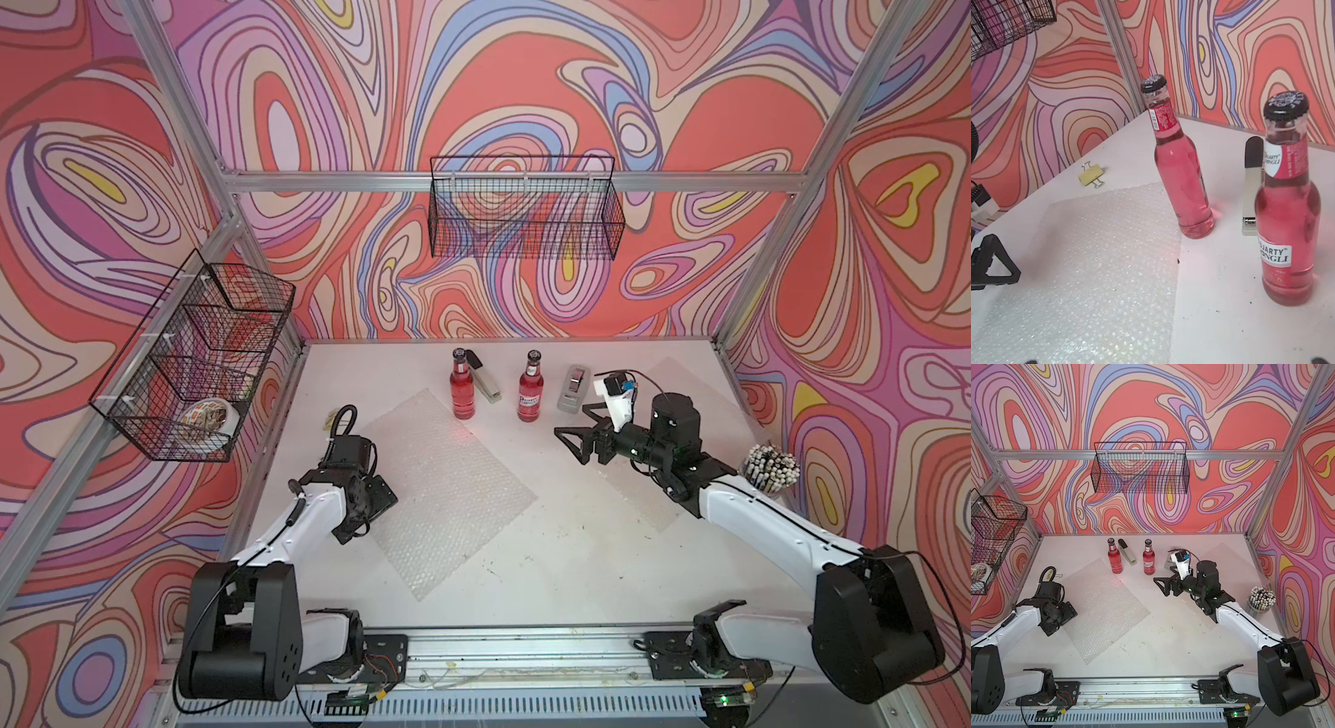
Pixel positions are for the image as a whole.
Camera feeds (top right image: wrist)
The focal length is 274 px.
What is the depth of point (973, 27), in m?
0.522
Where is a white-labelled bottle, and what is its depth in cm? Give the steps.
Position in the image: (1288, 228)
Edges: (1255, 198), (1320, 198)
Span in pixels = 1320 - 1255 = 65 px
Real span ~ 5.2 cm
Distance from the camera = focal length * real span / span in pixels = 274 * 5.2 / 65 = 21.9 cm
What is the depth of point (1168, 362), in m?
0.304
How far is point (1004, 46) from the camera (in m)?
0.571
